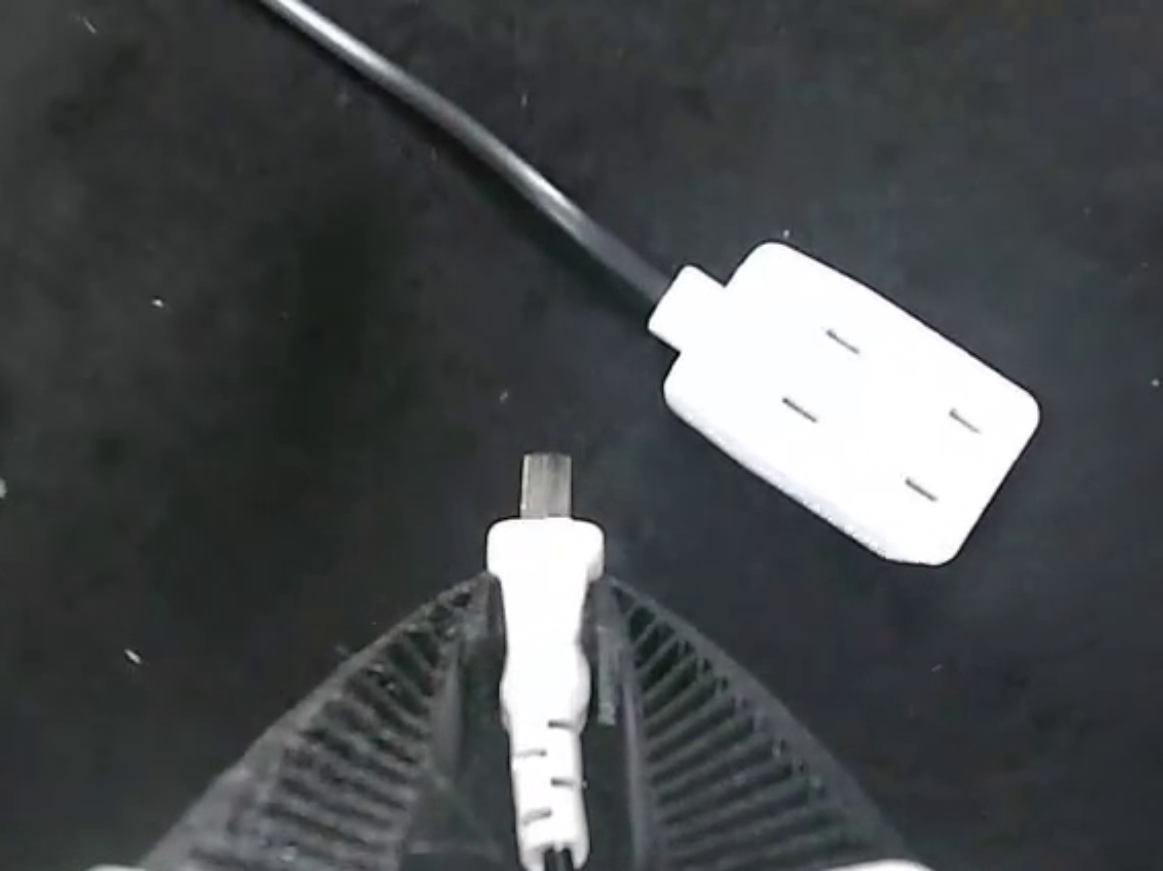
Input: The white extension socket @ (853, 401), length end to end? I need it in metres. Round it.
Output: 0.06 metres.
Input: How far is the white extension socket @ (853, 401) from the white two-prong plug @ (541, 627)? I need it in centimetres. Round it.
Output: 6 centimetres.
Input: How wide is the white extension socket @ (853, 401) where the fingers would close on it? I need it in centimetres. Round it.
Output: 3 centimetres.
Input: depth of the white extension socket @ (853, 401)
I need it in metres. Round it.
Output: 0.13 metres.
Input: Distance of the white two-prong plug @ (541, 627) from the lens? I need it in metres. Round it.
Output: 0.12 metres.
